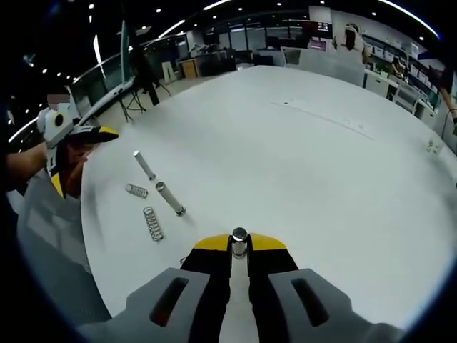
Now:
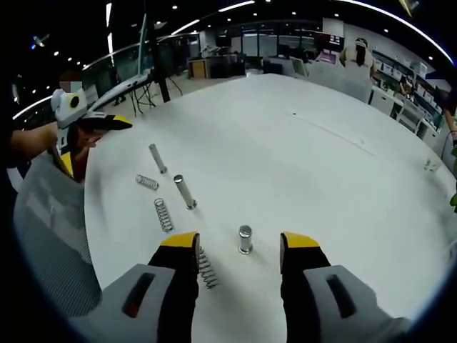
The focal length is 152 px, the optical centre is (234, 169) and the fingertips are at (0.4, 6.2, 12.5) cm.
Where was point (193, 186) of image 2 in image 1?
[182, 190]
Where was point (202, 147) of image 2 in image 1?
[190, 148]
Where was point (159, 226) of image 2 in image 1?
[149, 236]
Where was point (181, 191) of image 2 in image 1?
[166, 198]
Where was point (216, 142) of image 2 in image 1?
[204, 141]
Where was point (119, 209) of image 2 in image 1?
[112, 221]
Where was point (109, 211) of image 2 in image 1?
[104, 222]
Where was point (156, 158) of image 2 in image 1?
[143, 165]
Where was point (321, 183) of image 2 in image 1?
[320, 174]
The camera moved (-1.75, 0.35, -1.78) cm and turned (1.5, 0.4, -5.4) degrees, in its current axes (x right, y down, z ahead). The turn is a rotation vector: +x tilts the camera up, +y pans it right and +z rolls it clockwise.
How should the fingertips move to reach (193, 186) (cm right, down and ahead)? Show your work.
In image 1: (182, 190)
Lens distortion: too large to triangulate
Estimated depth ≈ 23.1 cm
Right of the camera ≈ -6.4 cm
Down from the camera ≈ 2.6 cm
Offset = (right, down, depth) − fingertips = (-6.4, 2.6, 23.1) − (0.4, 6.2, 12.5) = (-6.8, -3.6, 10.6) cm
Between the fingers? no
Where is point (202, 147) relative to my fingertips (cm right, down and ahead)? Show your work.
In image 1: (190, 148)
Lens distortion: small
Corrected for the turn = (190, 148) rotated by (-1.5, -0.4, 5.4) degrees = (191, 148)
Shift in x = 191 − 202 = -11 px
Pixels from centre = 191 − 234 = -43 px
Depth = (focal length × move right − pixels from centre × move ahead) / shift = (152 × (-1.75) − (-43) × (-1.78)) / (-11) = (-266 − 76.54) / (-11) = -342.54 / (-11) = 31.1 cm
Right of the camera ≈ -6.8 cm
Down from the camera ≈ -4.6 cm
Offset = (right, down, depth) − fingertips = (-6.8, -4.6, 31.1) − (0.4, 6.2, 12.5) = (-7.2, -10.8, 18.6) cm
Between the fingers? no
